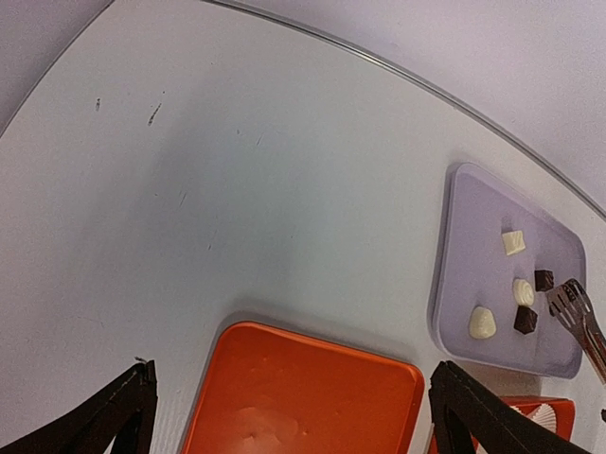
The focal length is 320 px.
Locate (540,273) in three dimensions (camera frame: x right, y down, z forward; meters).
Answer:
(0.314, 0.067, 0.324)

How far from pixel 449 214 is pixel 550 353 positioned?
0.25 m

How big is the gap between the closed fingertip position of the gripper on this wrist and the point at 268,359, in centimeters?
15.2

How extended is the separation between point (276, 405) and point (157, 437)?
0.322 feet

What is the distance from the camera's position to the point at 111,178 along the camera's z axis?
245mm

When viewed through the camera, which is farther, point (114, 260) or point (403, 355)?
point (403, 355)

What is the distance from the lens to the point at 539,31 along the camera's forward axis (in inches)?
10.37

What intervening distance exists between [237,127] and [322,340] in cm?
20.2

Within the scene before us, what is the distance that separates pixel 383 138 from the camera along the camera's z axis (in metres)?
0.33

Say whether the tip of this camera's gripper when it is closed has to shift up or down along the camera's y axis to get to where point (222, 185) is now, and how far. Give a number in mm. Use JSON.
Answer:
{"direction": "up", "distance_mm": 83}

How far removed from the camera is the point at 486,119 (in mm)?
416

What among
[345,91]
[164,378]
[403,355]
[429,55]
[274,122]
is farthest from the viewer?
[429,55]

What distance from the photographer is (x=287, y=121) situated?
0.999 ft

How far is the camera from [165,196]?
253 millimetres

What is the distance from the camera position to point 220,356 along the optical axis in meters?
0.23

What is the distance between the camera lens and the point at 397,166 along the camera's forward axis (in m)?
0.32

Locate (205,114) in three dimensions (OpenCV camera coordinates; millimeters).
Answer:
(-83, -101, 285)

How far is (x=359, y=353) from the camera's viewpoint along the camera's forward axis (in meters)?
0.25

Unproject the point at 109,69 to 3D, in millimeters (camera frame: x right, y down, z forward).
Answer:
(-195, -161, 276)

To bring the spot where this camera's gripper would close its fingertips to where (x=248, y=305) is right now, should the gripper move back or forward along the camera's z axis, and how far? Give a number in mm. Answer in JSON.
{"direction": "forward", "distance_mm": 151}

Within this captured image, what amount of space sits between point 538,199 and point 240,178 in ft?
1.37

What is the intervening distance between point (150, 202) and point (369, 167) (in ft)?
0.68

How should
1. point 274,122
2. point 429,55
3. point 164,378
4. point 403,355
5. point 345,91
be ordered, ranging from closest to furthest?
1. point 164,378
2. point 403,355
3. point 274,122
4. point 345,91
5. point 429,55

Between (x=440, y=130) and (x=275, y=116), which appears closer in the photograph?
(x=275, y=116)

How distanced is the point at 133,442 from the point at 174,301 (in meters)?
0.16

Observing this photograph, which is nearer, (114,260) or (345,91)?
(114,260)

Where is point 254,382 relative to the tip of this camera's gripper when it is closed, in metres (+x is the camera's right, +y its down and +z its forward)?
(-0.030, 0.071, 0.132)
